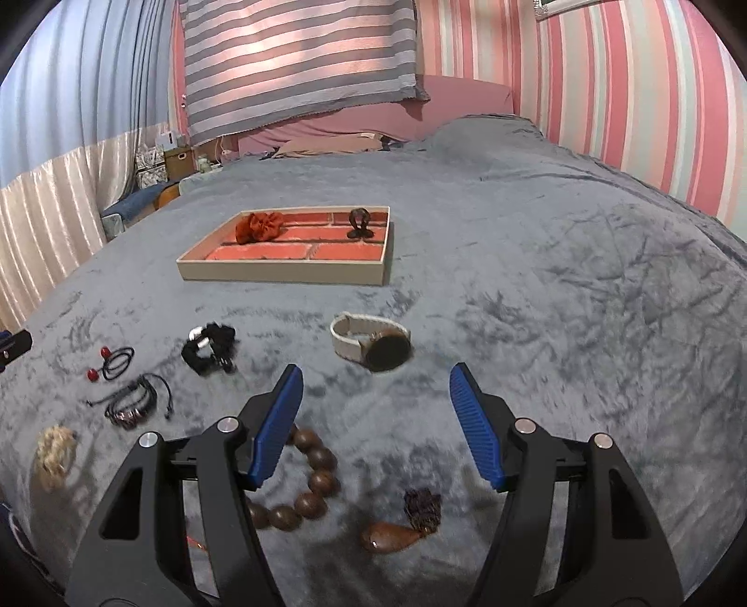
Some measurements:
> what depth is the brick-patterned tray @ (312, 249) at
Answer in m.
0.468 m
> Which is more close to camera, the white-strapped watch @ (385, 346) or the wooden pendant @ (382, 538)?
the wooden pendant
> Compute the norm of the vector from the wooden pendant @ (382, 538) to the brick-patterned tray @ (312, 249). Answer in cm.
41.9 cm
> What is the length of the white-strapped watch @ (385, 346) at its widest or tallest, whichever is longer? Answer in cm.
8.4 cm
